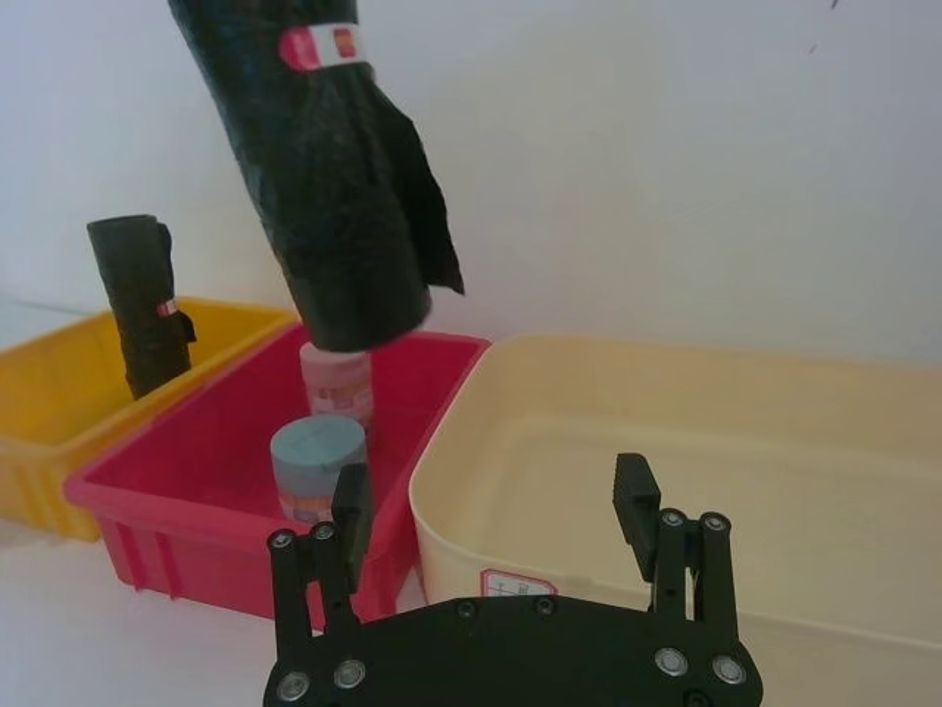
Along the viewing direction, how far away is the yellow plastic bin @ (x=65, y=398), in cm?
47.2 cm
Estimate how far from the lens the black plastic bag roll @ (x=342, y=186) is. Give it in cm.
17.0 cm
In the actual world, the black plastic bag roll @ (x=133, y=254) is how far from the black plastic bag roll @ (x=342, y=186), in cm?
32.9 cm
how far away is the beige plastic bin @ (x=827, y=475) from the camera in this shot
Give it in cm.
40.6 cm
